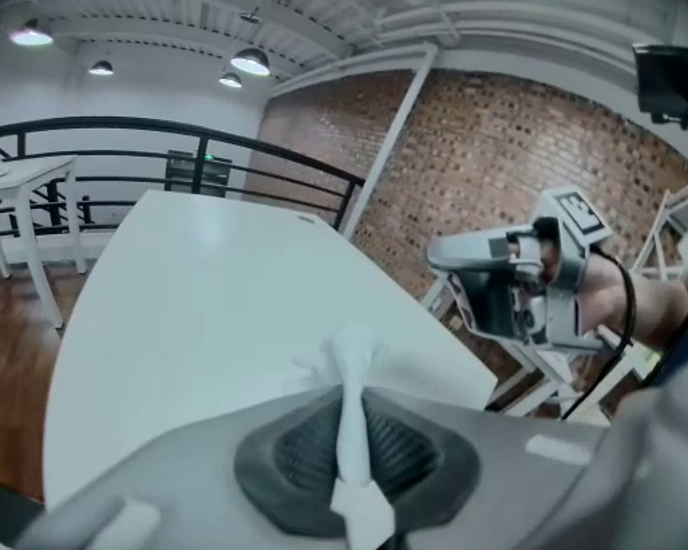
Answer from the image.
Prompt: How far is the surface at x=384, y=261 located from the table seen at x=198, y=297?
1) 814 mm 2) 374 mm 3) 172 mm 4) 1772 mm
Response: 4

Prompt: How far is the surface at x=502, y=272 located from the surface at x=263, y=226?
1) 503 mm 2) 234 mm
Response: 1

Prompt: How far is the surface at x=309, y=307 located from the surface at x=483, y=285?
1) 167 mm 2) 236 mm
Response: 2

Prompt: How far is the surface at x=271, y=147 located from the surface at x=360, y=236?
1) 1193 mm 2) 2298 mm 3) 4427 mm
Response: 1

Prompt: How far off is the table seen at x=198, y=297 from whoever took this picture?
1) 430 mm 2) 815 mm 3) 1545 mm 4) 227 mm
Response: 4

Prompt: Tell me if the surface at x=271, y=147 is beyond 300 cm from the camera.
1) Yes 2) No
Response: 2

